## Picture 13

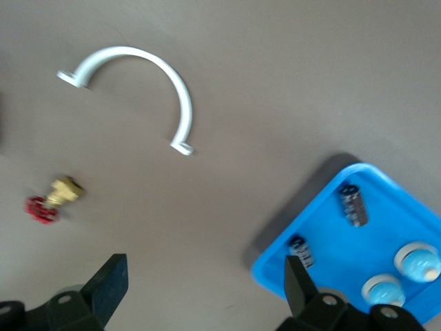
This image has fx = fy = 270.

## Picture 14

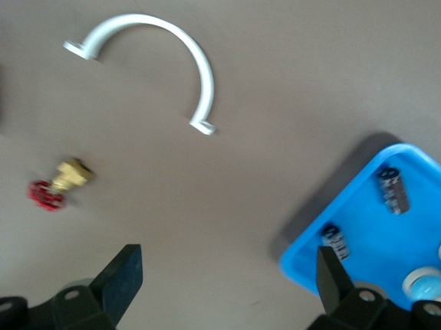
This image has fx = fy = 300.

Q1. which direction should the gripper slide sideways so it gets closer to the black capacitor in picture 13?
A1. right

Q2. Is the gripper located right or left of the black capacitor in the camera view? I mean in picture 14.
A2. left

